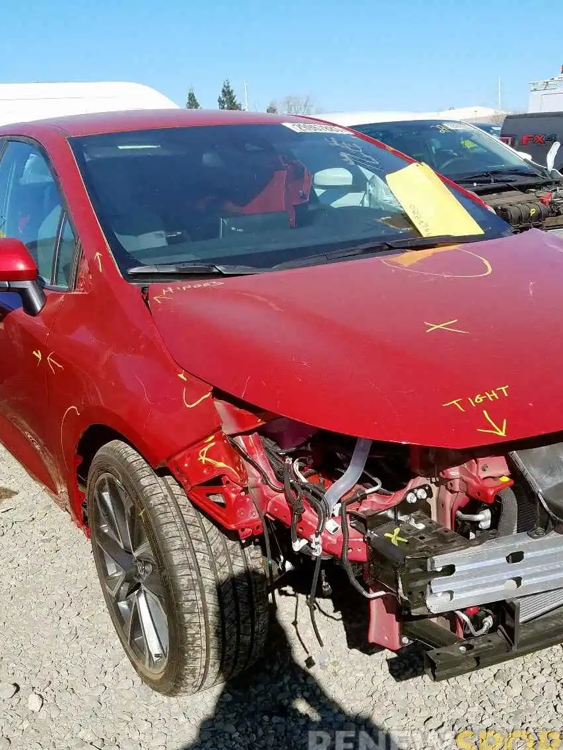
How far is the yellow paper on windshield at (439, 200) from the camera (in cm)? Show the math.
Edge pixels: (386, 175), (483, 233)
True size ≈ 45.0 cm
Apparent size = √((483 − 386)² + (233 − 175)²) = 113 px
Focal length ≈ 820 px
Depth = focal length × true size / apparent size = 820 × 45.0 / 113 = 326.5 cm
